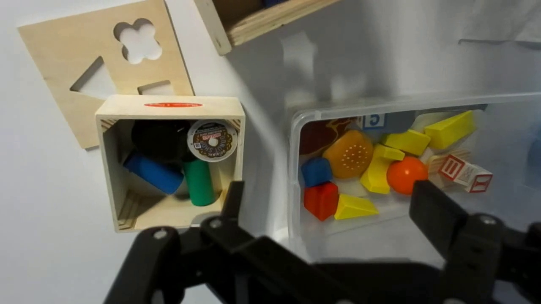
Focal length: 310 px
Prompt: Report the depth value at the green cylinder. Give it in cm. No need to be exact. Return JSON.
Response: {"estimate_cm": 35}

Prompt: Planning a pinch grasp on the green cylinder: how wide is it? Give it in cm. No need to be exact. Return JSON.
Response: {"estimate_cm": 3}

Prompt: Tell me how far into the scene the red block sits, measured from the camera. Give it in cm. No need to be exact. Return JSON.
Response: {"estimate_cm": 39}

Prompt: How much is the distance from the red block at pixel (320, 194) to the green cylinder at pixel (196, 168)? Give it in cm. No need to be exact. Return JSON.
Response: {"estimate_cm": 16}

